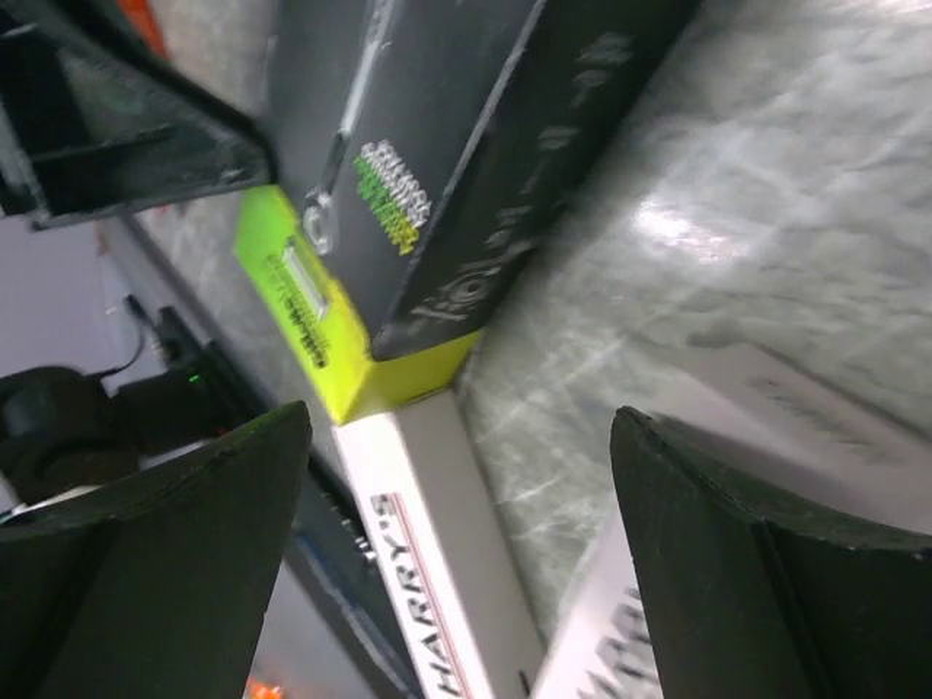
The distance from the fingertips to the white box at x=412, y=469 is 9 centimeters.
